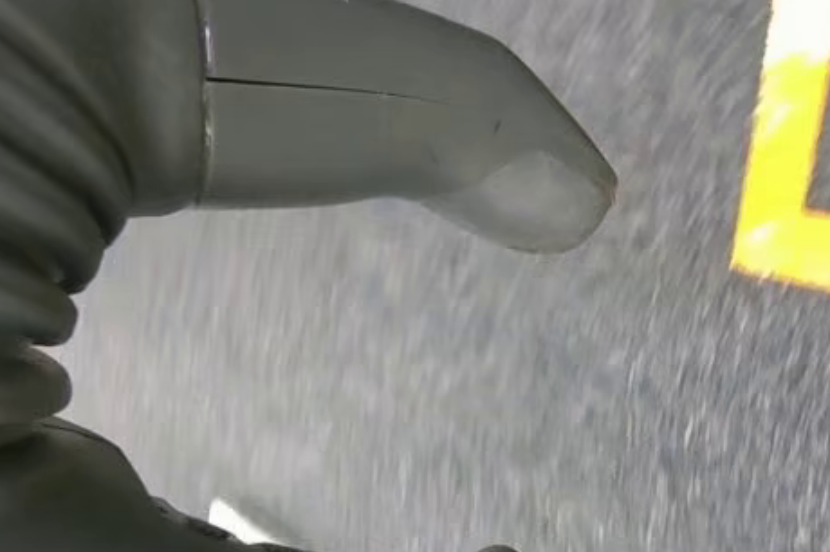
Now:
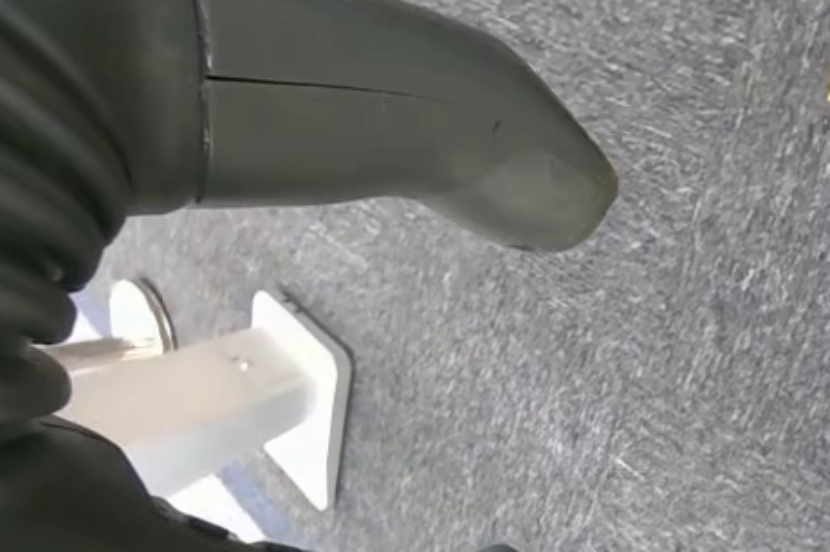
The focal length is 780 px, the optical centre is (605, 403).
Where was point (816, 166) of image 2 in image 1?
[732, 322]
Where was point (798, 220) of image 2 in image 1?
[725, 371]
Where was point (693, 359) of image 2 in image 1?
[651, 514]
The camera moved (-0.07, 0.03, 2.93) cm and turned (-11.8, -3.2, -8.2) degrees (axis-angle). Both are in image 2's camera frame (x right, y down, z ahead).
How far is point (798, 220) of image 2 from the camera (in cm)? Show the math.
Same point in image 1: (725, 371)
Lens distortion: small
Corrected for the turn = (725, 371) rotated by (11.8, 3.2, 8.2) degrees = (789, 227)
Disparity in x = 789 - 798 = -9 px, too small to triangulate
Estimated depth ~ 65.3 cm
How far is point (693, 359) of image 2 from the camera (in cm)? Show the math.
Same point in image 1: (651, 514)
Lens distortion: small
Corrected for the turn = (651, 514) rotated by (11.8, 3.2, 8.2) degrees = (690, 362)
Disparity in x = 690 - 693 = -3 px, too small to triangulate
Estimated depth ~ 75.4 cm
